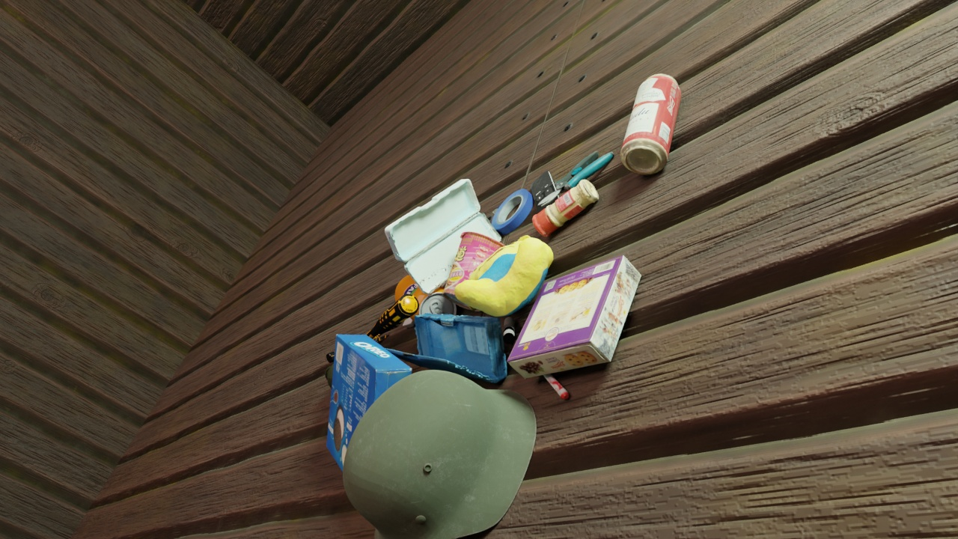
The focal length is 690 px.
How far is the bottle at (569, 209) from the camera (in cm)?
108.9
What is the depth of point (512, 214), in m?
1.253
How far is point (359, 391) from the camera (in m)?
1.023
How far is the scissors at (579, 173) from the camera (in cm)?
112.8
